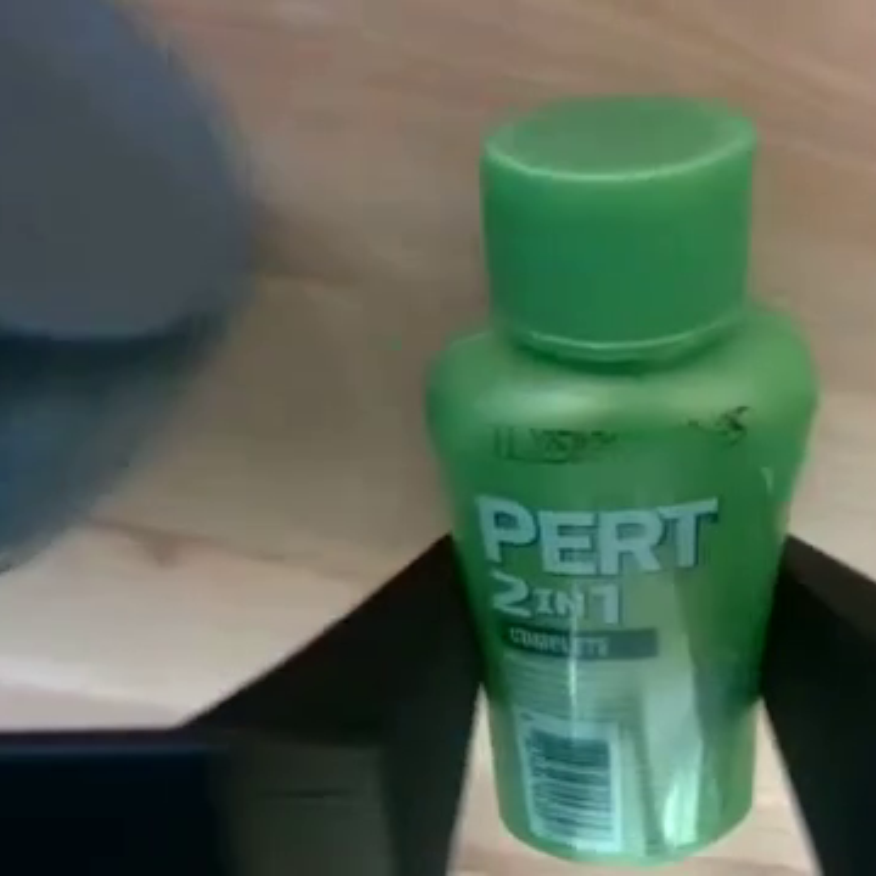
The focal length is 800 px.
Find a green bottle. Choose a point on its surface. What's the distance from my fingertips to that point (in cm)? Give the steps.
Where the fingertips would meet: pixel (630, 572), depth ≈ 10.9 cm
Green bottle: pixel (619, 487), depth ≈ 7.3 cm
Ahead = object depth − fingertip depth = 7.3 − 10.9 = -3.6 cm
Right of the fingertips ≈ -0.5 cm
Down from the fingertips ≈ -1.4 cm
Total distance = √(ahead² + right² + down²) = √((-3.6)² + (-0.5)² + (-1.4)²) = 3.9 cm
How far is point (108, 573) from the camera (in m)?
0.13
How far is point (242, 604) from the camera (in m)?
0.13
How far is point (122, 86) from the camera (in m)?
0.08
